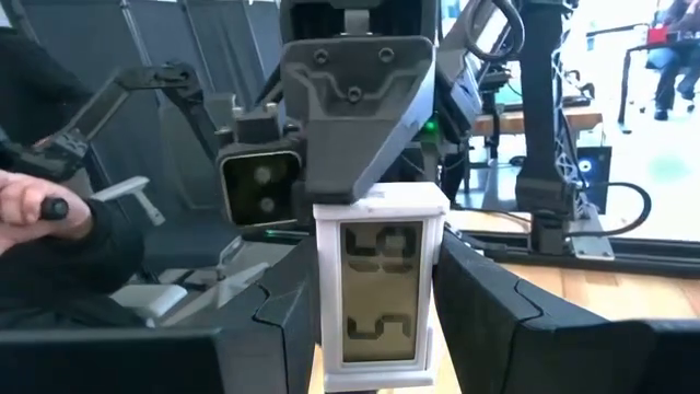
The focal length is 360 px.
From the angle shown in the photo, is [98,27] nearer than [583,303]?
No

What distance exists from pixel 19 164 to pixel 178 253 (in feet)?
4.167

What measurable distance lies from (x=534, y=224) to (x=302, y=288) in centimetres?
58.8

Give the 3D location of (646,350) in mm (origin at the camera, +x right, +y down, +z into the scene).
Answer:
(31, 16, 36)

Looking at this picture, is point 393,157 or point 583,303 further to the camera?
point 583,303

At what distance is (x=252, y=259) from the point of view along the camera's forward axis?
210.3 cm

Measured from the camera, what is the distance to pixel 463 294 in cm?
7.9

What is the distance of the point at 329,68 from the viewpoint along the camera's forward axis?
0.132 metres

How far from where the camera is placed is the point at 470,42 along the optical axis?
31.9 cm

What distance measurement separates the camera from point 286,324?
0.202ft

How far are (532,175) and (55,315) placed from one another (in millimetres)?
879

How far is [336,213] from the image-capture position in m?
0.090

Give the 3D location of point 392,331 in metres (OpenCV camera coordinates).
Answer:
(0.013, 0.041, 0.107)

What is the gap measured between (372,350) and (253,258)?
2103 mm

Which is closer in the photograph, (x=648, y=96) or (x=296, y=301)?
(x=296, y=301)

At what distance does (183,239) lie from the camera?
1.801 meters

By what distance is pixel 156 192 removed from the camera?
7.690 ft

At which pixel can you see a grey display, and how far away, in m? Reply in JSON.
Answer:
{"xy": [382, 289], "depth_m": 0.102}
